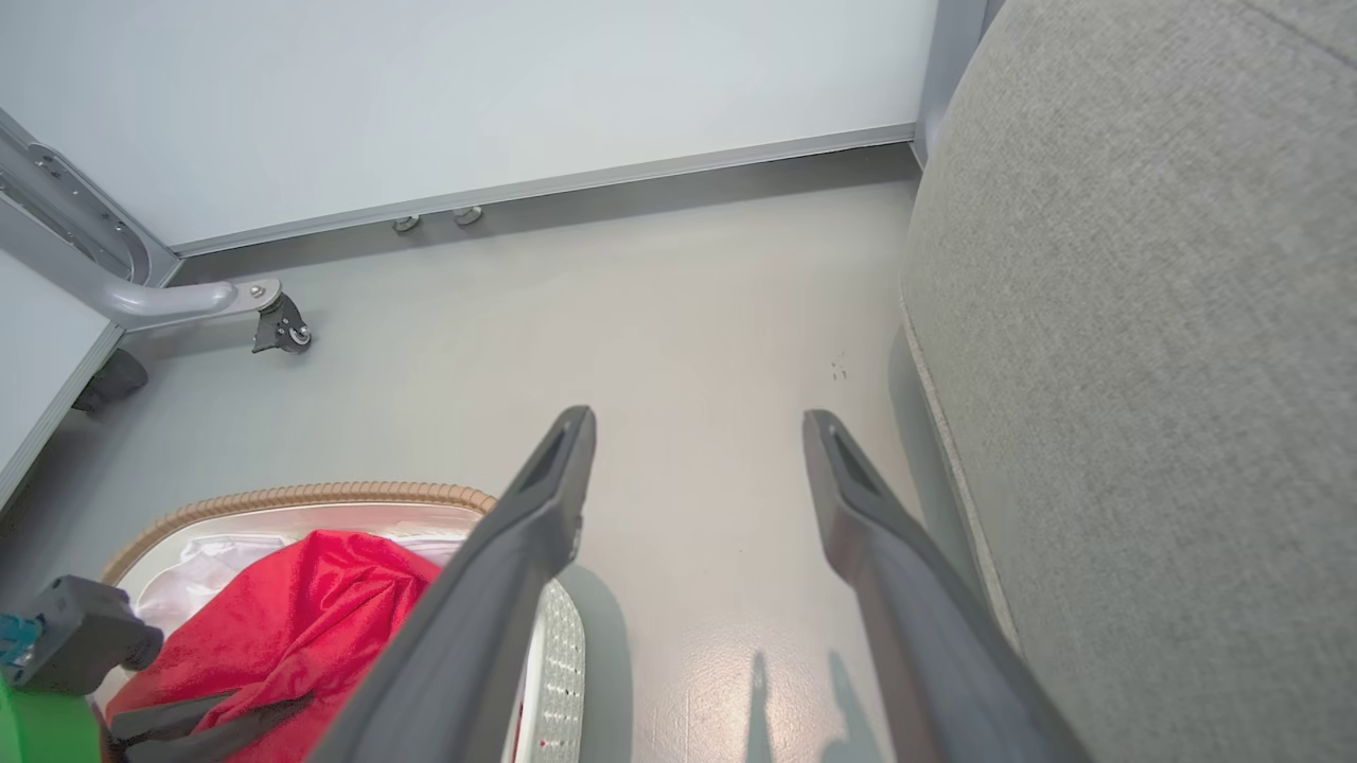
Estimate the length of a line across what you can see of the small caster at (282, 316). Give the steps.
True size ~ 6.4 cm
Edges: (282, 294), (282, 350)
Size in the image = 350 - 294 = 56 px
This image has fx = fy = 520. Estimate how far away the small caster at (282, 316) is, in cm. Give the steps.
Distance from the camera = focal length * true size / size in the image = 520 * 6.4 / 56 = 59.4 cm
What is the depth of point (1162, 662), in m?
0.140
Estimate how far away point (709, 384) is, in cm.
48.2
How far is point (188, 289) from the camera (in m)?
0.565
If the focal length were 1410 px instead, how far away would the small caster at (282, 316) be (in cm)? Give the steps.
Distance from the camera = focal length * true size / size in the image = 1410 * 6.4 / 56 = 161.1 cm
